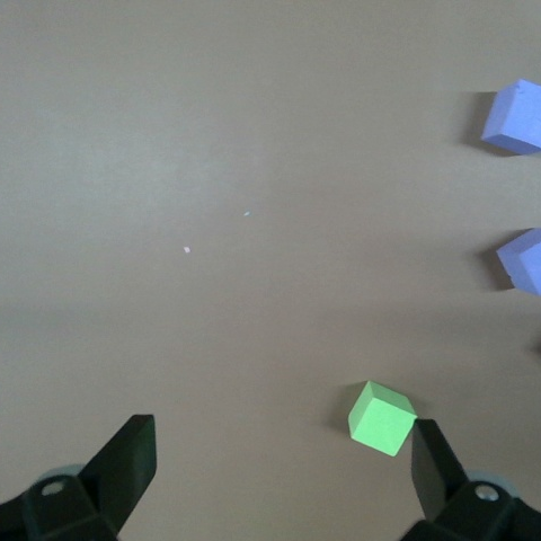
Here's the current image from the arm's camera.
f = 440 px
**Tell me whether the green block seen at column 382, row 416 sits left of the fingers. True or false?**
False

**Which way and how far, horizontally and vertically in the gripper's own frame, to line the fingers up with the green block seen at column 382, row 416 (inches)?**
3.8 in to the right / 5.6 in down

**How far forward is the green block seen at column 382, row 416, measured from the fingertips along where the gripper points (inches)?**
14.2 in

